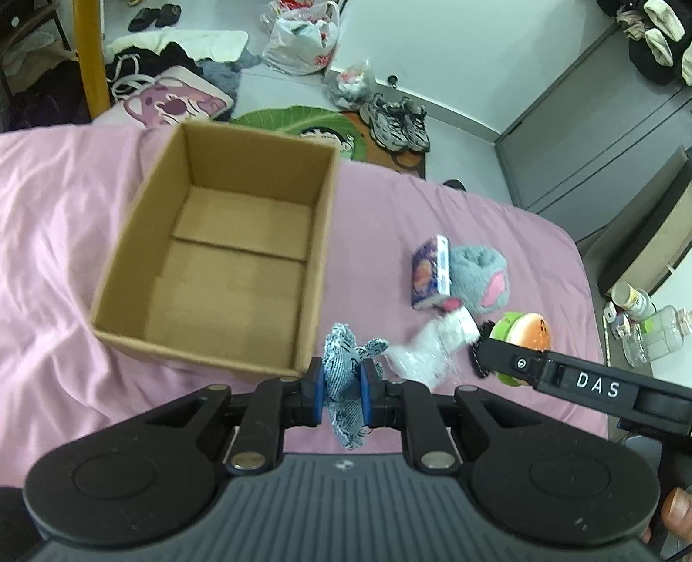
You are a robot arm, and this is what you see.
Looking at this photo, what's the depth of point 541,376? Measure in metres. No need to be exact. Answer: 0.12
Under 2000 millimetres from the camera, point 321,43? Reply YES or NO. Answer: YES
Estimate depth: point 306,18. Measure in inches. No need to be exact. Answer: 37
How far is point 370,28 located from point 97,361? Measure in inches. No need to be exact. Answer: 50
